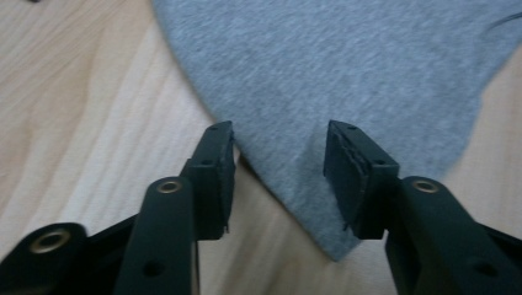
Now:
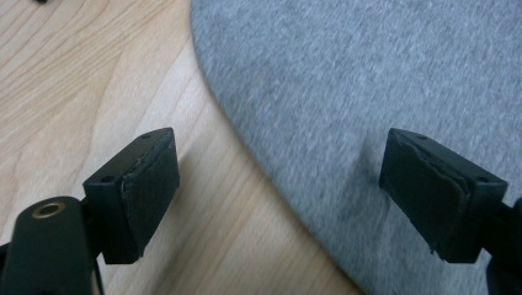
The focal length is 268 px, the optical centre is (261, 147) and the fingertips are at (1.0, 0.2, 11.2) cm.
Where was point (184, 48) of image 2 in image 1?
[153, 19]
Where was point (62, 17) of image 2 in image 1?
[53, 9]
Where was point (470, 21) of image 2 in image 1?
out of view
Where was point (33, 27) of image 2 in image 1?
[31, 20]
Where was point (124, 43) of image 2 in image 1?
[106, 20]
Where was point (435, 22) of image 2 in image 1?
out of view
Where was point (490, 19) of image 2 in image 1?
out of view
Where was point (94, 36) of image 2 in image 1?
[80, 18]
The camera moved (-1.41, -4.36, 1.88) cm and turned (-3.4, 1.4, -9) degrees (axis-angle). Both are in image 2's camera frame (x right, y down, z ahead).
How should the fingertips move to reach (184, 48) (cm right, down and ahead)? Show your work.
In image 1: (153, 19)
Lens distortion: small
Corrected for the turn = (153, 19) rotated by (3.4, -1.4, 9) degrees = (165, -19)
Shift in y = -19 − 48 = -67 px
Pixels from centre = -19 − 147 = -166 px
Depth = (focal length × move down − pixels from centre × move ahead) ÷ shift = (268 × (-4.36) − (-166) × 1.88) ÷ (-67) = (-1168.48 − (-312.08)) ÷ (-67) = -856.4 ÷ (-67) = 12.8 cm
Right of the camera = (x − centre x) × depth ÷ focal length = (184 − 261) × 12.8 ÷ 268 = -3.7 cm
Down from the camera = (y − centre y) × depth ÷ focal length = (48 − 147) × 12.8 ÷ 268 = -4.7 cm
Offset = (right, down, depth) − fingertips = (-3.7, -4.7, 12.8) − (1.0, 0.2, 11.2) = (-4.7, -4.9, 1.6) cm
Would the fingertips close on that exact spot? no
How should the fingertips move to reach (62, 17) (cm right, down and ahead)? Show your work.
In image 1: (53, 9)
Lens distortion: small
Corrected for the turn = (53, 9) rotated by (3.4, -1.4, 9) degrees = (61, -48)
Shift in y = -48 − 17 = -65 px
Pixels from centre = -48 − 147 = -195 px
Depth = (focal length × move down − pixels from centre × move ahead) ÷ shift = (268 × (-4.36) − (-195) × 1.88) ÷ (-65) = (-1168.48 − (-366.6)) ÷ (-65) = -801.88 ÷ (-65) = 12.3 cm
Right of the camera = (x − centre x) × depth ÷ focal length = (62 − 261) × 12.3 ÷ 268 = -9.1 cm
Down from the camera = (y − centre y) × depth ÷ focal length = (17 − 147) × 12.3 ÷ 268 = -6.0 cm
Offset = (right, down, depth) − fingertips = (-9.1, -6.0, 12.3) − (1.0, 0.2, 11.2) = (-10.1, -6.2, 1.1) cm
Would the fingertips close on that exact spot? no
